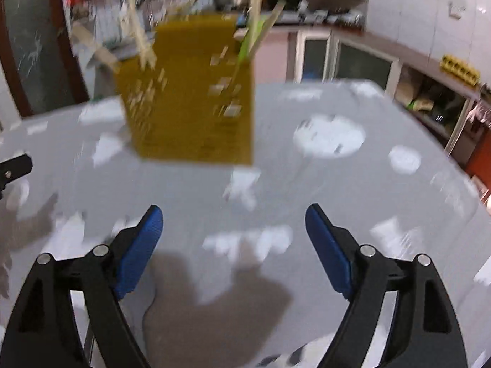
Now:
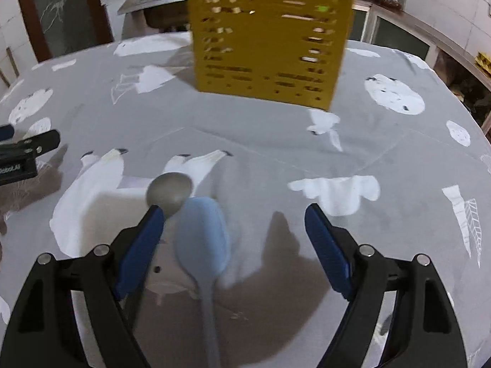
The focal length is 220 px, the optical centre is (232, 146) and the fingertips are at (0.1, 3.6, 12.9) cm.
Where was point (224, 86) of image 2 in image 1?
[159, 155]
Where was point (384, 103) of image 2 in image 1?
[312, 149]
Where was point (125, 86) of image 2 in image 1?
[85, 157]
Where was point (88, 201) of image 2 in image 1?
[62, 252]
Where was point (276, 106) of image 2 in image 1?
[202, 169]
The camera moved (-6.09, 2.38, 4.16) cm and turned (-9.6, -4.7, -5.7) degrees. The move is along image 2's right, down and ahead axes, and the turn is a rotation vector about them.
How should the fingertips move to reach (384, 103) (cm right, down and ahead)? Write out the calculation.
In image 1: (312, 149)
Lens distortion: too large to triangulate
Depth ≈ 22.6 cm
Right of the camera ≈ 19.1 cm
Down from the camera ≈ -5.4 cm
From the fingertips = (right, down, depth) - fingertips = (19.1, -5.4, 22.6) - (0.1, 3.6, 12.9) = (19.0, -9.0, 9.7) cm
Between the fingers? no
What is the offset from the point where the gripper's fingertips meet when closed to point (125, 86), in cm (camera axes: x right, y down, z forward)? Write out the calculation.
In image 1: (85, 157)
Lens distortion: too large to triangulate
Depth ≈ 25.7 cm
Right of the camera ≈ -14.1 cm
Down from the camera ≈ -7.9 cm
From the fingertips = (right, down, depth) - fingertips = (-14.1, -7.9, 25.7) - (0.1, 3.6, 12.9) = (-14.2, -11.5, 12.8) cm
Between the fingers? no
